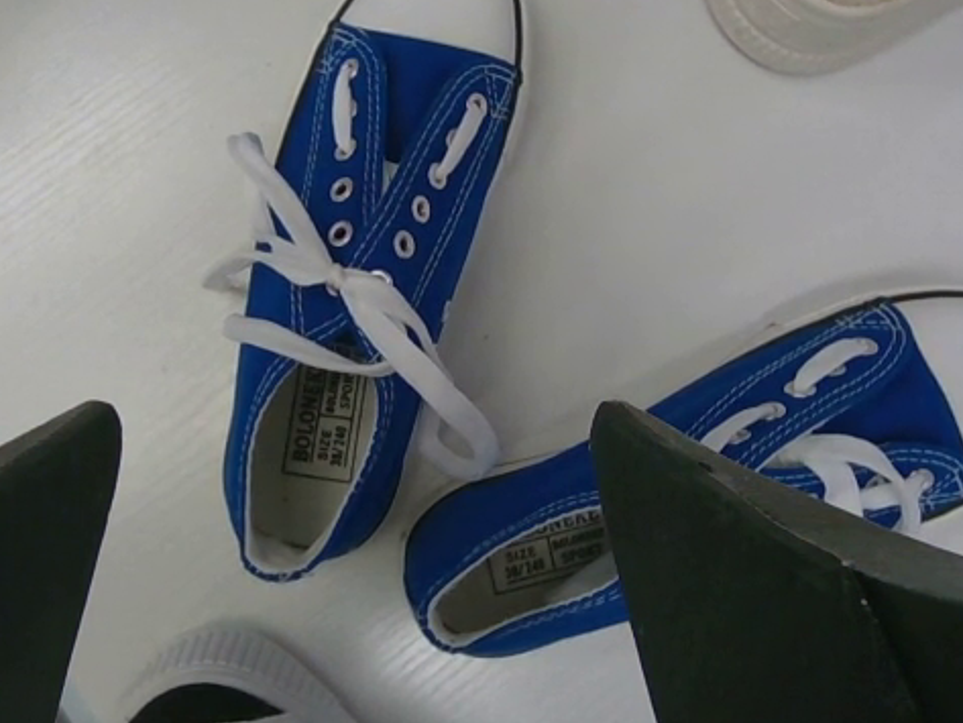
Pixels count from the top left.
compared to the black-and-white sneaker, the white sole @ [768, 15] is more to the right in this shot.
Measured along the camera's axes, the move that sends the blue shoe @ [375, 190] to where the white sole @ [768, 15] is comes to 153 mm to the right, 74 mm up and 30 mm forward.
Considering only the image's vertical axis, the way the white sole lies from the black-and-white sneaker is up.
